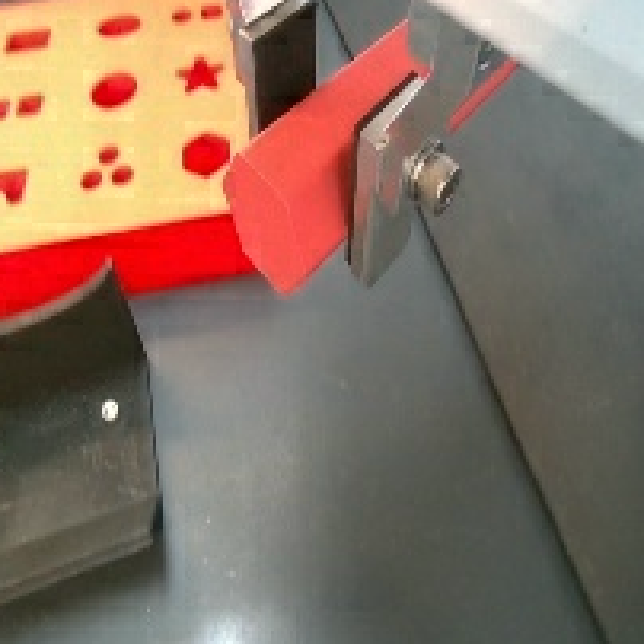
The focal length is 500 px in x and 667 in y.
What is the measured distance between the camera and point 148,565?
0.264 metres

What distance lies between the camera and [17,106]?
1.168 feet

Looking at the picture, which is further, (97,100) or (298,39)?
(97,100)

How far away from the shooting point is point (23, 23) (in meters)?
0.405

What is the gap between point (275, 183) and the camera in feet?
0.376

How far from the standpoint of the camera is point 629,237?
0.265 metres

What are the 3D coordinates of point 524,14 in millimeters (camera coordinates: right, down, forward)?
(25, -29, 62)

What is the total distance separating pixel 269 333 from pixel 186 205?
82 mm

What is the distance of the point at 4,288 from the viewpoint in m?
0.314

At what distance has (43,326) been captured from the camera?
0.267 m

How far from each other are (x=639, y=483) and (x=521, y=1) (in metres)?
0.241

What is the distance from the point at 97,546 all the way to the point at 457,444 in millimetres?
199

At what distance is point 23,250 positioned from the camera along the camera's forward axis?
298mm

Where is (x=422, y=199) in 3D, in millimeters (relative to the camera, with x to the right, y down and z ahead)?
(22, -21, 112)

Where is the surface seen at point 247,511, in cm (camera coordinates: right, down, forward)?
(-4.2, 7.9, 27.8)

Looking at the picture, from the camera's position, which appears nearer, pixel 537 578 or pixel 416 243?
pixel 537 578

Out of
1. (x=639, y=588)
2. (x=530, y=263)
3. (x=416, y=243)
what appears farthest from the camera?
(x=416, y=243)

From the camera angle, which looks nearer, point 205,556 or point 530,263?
point 205,556

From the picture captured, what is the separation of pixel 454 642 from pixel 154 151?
28.7 centimetres

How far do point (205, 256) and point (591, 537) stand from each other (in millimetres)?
254

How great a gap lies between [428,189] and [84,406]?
0.849 ft

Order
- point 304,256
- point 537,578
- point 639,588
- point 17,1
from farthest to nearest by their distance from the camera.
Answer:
point 17,1 > point 537,578 > point 639,588 > point 304,256

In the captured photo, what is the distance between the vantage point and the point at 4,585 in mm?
224
